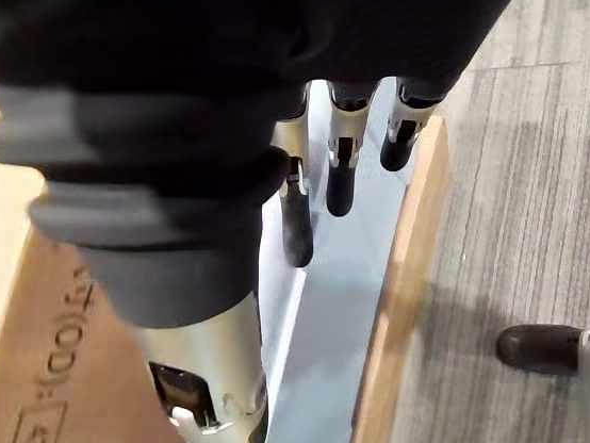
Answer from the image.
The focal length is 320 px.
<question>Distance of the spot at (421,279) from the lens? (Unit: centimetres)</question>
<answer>Approximately 52.8 centimetres.</answer>
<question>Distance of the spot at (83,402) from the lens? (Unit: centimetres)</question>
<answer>Approximately 11.8 centimetres.</answer>
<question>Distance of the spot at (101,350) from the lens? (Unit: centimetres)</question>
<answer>Approximately 12.2 centimetres.</answer>
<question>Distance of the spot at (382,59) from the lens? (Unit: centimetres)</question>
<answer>Approximately 6.6 centimetres.</answer>
